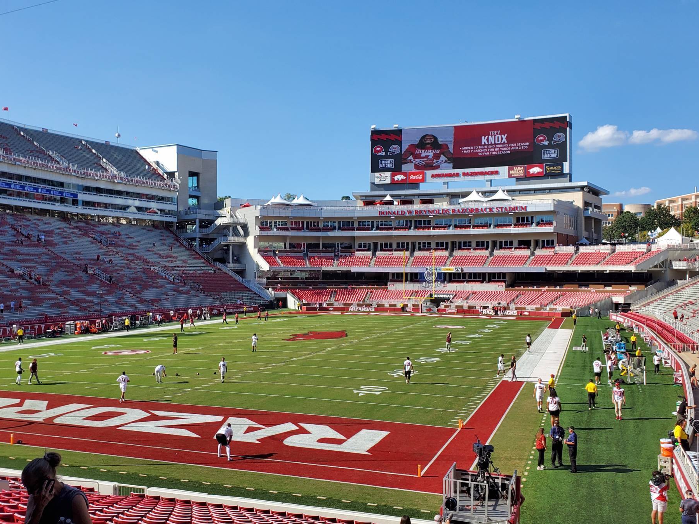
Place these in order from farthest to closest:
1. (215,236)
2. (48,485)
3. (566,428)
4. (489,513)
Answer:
(215,236), (566,428), (489,513), (48,485)

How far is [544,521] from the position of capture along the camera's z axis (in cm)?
1109

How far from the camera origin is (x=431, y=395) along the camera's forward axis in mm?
21791

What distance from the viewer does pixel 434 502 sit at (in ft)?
39.8

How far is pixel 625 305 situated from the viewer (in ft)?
182

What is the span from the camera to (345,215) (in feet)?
249

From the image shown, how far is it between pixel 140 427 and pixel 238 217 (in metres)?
58.9

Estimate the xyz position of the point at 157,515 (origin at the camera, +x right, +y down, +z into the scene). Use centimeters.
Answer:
(-277, 365, 860)

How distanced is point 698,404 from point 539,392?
14.7 ft

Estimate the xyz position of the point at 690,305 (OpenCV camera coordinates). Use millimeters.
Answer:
(22577, 2870, 40892)

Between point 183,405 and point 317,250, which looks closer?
point 183,405

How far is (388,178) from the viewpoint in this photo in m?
78.2

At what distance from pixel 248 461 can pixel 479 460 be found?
5986mm

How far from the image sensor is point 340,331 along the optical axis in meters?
42.2

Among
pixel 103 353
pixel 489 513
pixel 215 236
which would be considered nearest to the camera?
pixel 489 513

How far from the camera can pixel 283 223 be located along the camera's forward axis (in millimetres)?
76064

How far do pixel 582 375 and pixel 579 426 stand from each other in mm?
8321

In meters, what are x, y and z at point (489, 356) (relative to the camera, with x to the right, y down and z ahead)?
(7.08, 4.78, 30.80)

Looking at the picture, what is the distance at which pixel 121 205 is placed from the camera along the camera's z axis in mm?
69349

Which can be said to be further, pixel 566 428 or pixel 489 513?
pixel 566 428

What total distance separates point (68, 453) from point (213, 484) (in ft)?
15.2

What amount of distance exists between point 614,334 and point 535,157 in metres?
41.8

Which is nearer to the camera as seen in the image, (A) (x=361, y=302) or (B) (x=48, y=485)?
(B) (x=48, y=485)
